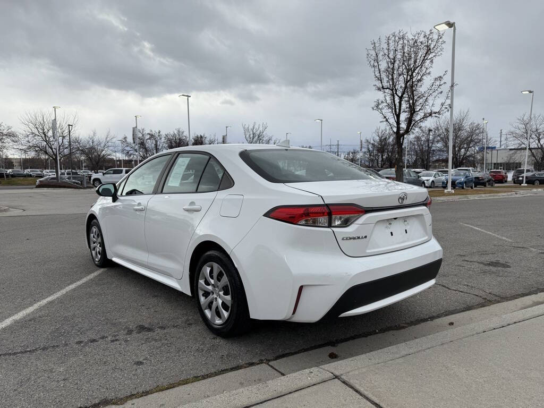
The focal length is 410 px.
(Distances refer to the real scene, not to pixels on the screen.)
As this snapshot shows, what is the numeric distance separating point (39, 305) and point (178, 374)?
86.9 inches

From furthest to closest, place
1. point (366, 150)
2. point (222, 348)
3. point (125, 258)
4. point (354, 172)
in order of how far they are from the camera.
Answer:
point (366, 150), point (125, 258), point (354, 172), point (222, 348)

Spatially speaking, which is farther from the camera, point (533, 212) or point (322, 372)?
point (533, 212)

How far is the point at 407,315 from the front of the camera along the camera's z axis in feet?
12.5

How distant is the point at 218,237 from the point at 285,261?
2.14 feet

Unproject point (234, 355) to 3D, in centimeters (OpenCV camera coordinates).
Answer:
(-28, 113, 304)

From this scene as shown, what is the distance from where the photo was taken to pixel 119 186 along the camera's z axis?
504cm

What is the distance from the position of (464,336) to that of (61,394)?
292 cm

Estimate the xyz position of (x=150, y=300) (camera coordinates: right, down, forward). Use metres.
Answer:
(-1.27, 1.02, 4.26)

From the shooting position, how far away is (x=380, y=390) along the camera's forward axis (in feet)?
8.02

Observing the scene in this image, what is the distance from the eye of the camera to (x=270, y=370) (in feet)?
9.18

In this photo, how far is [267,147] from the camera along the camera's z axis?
12.8 feet

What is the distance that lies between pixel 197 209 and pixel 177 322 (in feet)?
3.56

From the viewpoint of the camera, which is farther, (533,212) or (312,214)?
(533,212)

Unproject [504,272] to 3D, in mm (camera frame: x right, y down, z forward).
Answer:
(3037, 897, 5301)

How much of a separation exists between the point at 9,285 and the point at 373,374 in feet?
14.4

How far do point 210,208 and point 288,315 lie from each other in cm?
110

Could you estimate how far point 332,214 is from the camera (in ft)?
9.06

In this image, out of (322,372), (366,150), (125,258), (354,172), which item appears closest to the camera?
(322,372)

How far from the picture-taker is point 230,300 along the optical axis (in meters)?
3.14

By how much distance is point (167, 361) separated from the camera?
9.73 feet

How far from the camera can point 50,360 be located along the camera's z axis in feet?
9.77
